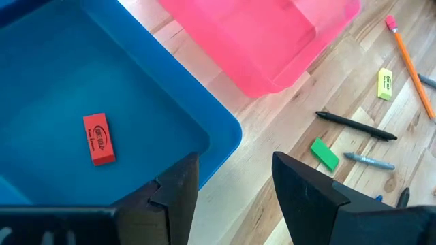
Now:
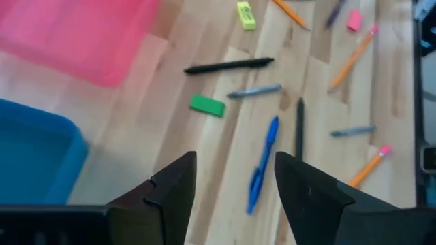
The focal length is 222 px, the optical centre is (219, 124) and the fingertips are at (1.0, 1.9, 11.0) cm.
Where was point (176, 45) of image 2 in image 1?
[316, 82]
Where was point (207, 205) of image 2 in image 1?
out of view
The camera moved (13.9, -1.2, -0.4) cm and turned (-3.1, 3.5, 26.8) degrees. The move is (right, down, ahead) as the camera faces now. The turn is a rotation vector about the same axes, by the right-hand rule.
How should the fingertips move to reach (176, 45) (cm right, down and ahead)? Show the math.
Match in image 1: (316, 82)
Lens distortion: small
Without the rotation = (316, 82) rotated by (3.1, -3.5, -26.8) degrees = (271, 35)
Parallax in x = 271 − 176 = 95 px
Pixels from centre = 271 − 219 = 52 px
Depth = (focal length × move right − pixels from centre × move ahead) / parallax = (222 × 13.9 − 52 × (-0.4)) / 95 = (3085.8 − (-20.8)) / 95 = 3106.6 / 95 = 32.7 cm
Right of the camera ≈ -6.3 cm
Down from the camera ≈ -11.8 cm
Offset = (right, down, depth) − fingertips = (-6.3, -11.8, 32.7) − (1.0, 1.9, 11.0) = (-7.3, -13.7, 21.7) cm
Would the fingertips close on that exact spot? no
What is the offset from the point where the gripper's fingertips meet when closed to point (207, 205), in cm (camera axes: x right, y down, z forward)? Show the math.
Match in image 1: out of view, so can't triangulate
Depth by eye ≈ 27.7 cm
Right of the camera = (x − centre x) × depth / focal length = (207 − 219) × 27.7 / 222 = -1.5 cm
Down from the camera = (y − centre y) × depth / focal length = (205 − 124) × 27.7 / 222 = 10.1 cm
Offset = (right, down, depth) − fingertips = (-1.5, 10.1, 27.7) − (1.0, 1.9, 11.0) = (-2.5, 8.2, 16.7) cm
Would the fingertips close on that exact spot? no
